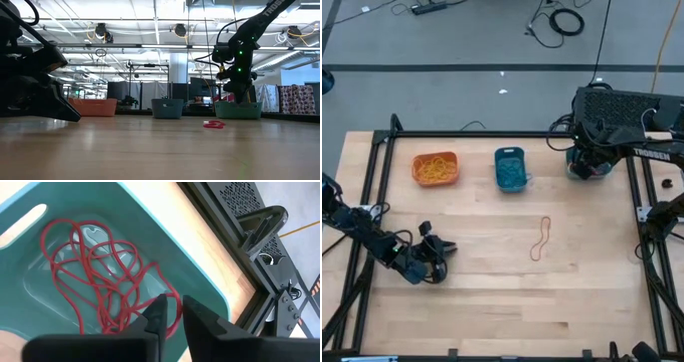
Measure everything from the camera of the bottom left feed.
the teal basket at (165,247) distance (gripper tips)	1.5in
